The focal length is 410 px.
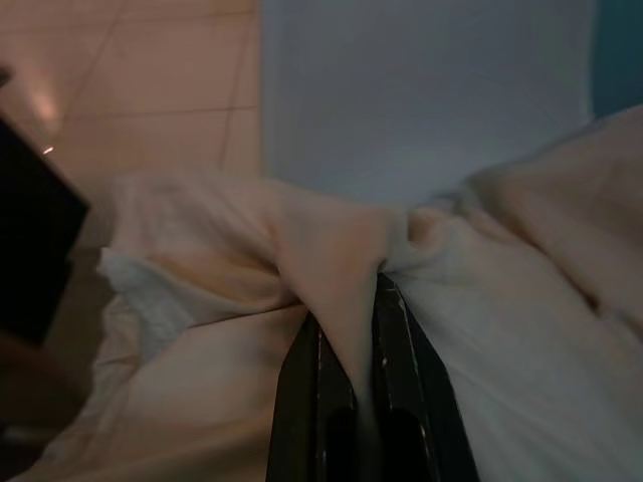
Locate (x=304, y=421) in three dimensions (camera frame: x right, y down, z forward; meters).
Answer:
(-0.003, 0.029, 0.066)

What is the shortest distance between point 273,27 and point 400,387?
363 millimetres

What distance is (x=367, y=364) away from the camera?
75 mm

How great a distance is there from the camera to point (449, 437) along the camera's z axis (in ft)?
0.205

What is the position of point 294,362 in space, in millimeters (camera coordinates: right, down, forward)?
(-6, 22, 75)

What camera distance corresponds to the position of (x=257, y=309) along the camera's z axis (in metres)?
0.117

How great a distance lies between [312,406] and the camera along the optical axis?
6.7cm

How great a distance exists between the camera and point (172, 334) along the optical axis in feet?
0.374

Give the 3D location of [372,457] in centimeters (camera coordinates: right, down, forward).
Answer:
(0.8, 3.8, 7.1)

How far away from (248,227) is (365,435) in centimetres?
7.0

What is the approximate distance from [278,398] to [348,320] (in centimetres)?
2.0

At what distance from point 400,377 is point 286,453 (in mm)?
22

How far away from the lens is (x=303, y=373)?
7.2cm

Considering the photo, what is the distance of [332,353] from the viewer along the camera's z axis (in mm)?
75

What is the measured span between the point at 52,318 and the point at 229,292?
0.910m

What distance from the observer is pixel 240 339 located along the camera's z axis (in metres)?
0.110

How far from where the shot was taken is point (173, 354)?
11.2cm
